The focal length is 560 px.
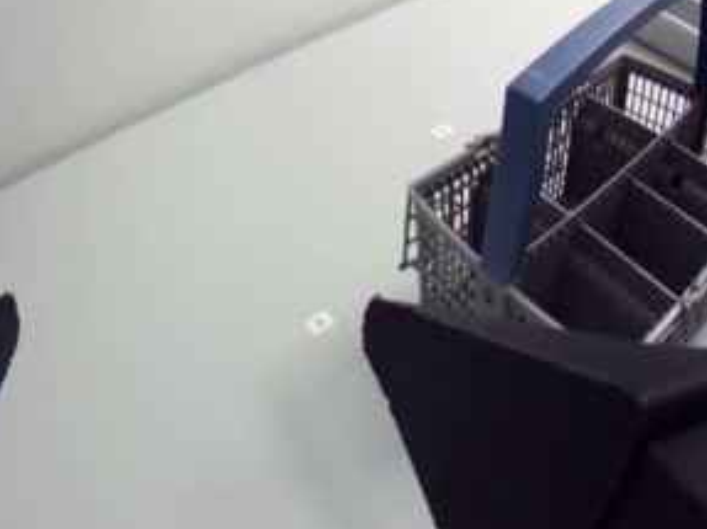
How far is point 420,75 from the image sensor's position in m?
0.588

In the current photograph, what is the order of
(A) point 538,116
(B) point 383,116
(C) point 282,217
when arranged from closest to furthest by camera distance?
(A) point 538,116, (C) point 282,217, (B) point 383,116

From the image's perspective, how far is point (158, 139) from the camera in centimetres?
57.0

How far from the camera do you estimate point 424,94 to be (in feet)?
1.838

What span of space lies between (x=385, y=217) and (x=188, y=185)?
0.637ft

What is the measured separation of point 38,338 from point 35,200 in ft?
0.655

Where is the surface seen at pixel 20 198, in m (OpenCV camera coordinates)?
(-0.358, -0.066, 0.526)

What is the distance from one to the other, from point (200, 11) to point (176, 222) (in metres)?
0.282

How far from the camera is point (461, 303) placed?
0.979 feet

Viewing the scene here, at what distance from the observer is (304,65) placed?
0.635m

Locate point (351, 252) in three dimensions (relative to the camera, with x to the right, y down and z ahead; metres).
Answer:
(-0.002, -0.009, 0.429)

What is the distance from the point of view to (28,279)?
44.3 centimetres

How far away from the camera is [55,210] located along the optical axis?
1.659 feet

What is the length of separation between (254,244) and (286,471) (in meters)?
0.196

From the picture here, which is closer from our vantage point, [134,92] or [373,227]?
[373,227]

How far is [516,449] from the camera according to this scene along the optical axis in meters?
0.073

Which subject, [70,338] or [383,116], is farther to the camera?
[383,116]
